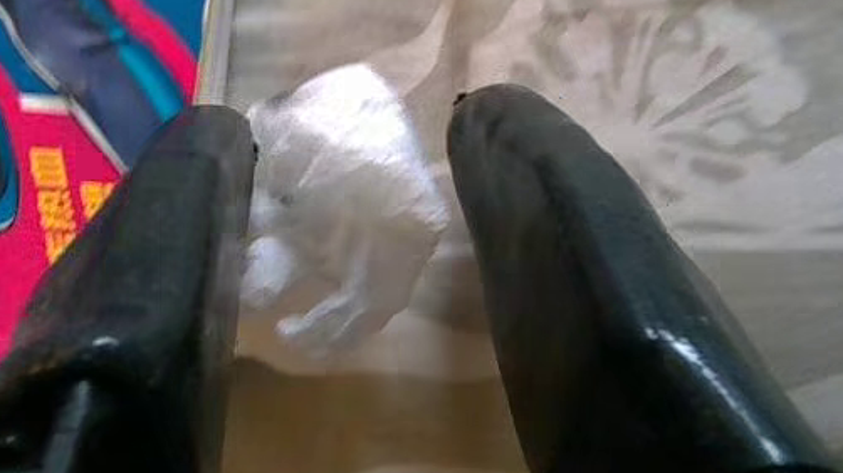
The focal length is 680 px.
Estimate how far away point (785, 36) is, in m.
0.111
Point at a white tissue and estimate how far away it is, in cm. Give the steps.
Location: (350, 208)
Opposite edges: (277, 97), (379, 329)
Size in the image = sqrt((379 - 277)**2 + (329 - 97)**2) = 253 px
Physical size ~ 4.2 cm
Depth = focal length * physical size / size in the image = 680 * 4.2 / 253 = 11.3 cm
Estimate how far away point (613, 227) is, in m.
0.062
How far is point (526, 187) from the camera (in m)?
0.076
